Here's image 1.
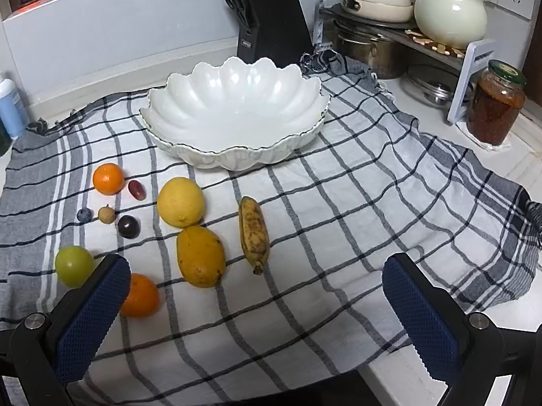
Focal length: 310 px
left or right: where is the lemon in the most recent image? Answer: left
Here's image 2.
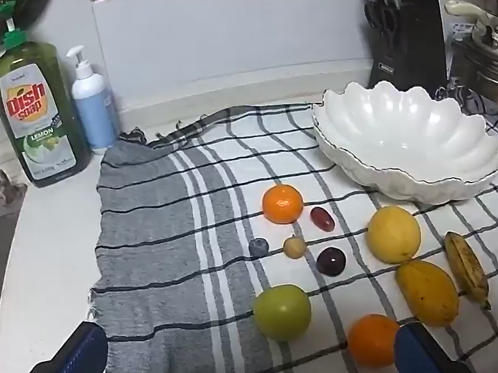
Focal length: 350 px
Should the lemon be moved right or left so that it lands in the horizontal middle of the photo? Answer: left
